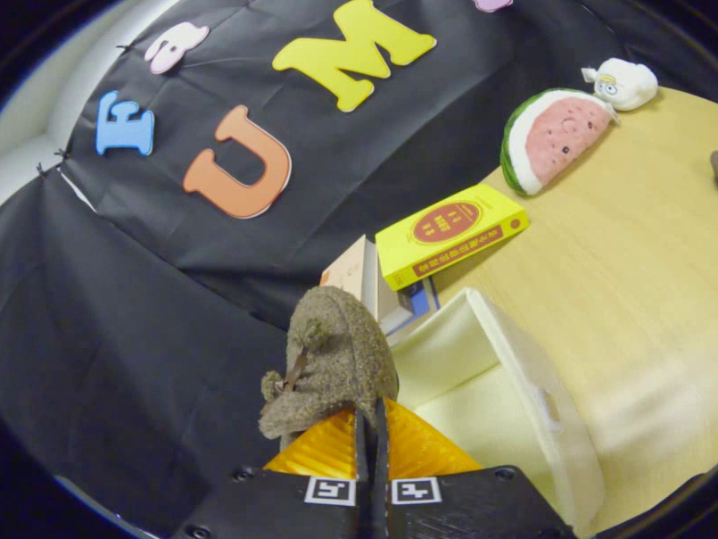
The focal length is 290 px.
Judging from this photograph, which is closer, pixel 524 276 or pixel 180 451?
pixel 524 276

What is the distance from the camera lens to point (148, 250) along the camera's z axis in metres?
0.81

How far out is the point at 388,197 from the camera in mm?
766

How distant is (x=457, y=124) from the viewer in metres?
0.63

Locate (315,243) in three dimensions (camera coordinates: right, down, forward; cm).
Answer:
(-13.2, -9.1, 85.7)

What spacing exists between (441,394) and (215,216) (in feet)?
2.75

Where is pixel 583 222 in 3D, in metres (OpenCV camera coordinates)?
(0.340, -0.085, 0.333)

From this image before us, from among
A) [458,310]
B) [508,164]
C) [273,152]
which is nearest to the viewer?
[458,310]

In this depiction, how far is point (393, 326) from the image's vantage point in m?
0.47

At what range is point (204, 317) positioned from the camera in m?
0.83

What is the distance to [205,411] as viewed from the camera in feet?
2.13

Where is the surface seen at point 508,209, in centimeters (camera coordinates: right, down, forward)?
(24.8, -11.7, 42.4)

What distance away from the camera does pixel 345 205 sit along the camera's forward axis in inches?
30.95

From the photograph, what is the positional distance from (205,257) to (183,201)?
232 millimetres

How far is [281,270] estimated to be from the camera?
35.75 inches

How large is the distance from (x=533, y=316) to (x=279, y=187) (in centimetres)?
71.9

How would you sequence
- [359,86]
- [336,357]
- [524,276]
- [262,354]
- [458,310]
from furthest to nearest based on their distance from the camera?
[262,354], [359,86], [524,276], [458,310], [336,357]

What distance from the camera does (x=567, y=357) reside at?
24.3 cm

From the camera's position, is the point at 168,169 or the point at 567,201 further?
the point at 168,169

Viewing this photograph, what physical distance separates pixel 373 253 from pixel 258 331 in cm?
59.9

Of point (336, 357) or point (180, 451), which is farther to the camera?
point (180, 451)

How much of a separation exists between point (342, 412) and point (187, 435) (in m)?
0.80

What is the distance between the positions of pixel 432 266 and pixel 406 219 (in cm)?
15.9
